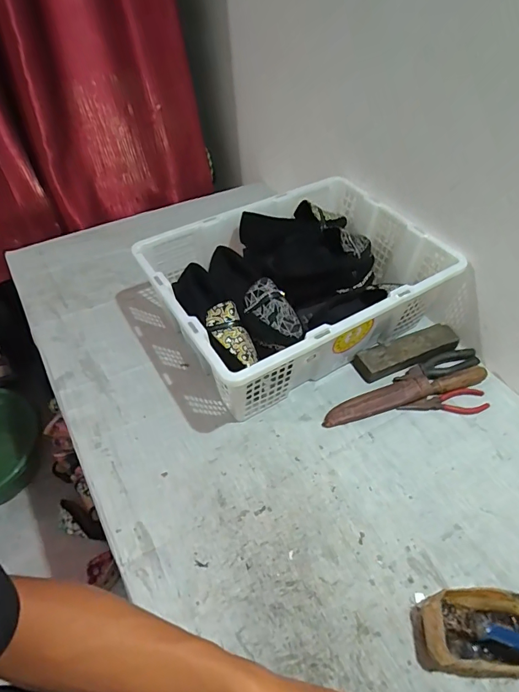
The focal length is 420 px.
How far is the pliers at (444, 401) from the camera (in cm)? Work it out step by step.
Opposite edges: (401, 406), (489, 406)
Physical size across the view ≈ 15.3 cm
Size in the image = 489 - 401 = 88 px
Distance from the camera = focal length * physical size / size in the image = 420 * 15.3 / 88 = 73.0 cm
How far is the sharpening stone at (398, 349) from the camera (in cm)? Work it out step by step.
Opposite edges: (356, 371), (454, 332)
Physical size across the view ≈ 19.4 cm
Size in the image = sqrt((454 - 356)^2 + (371 - 332)^2) = 105 px
Distance from the camera = focal length * physical size / size in the image = 420 * 19.4 / 105 = 77.6 cm
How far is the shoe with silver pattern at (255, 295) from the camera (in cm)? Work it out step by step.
Opposite edges: (220, 246), (285, 348)
Physical size across the view ≈ 21.3 cm
Size in the image = sqrt((285 - 220)^2 + (348 - 246)^2) = 121 px
Distance from the camera = focal length * physical size / size in the image = 420 * 21.3 / 121 = 73.9 cm
